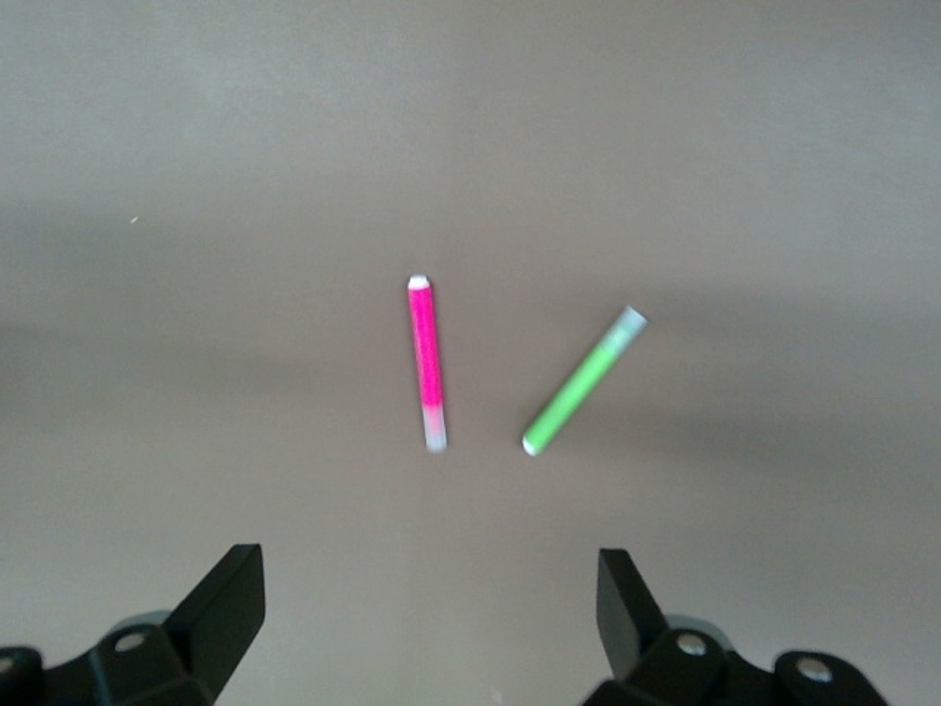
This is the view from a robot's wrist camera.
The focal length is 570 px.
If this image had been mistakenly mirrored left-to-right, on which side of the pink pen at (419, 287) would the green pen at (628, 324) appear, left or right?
left
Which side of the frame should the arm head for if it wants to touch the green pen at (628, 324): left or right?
right
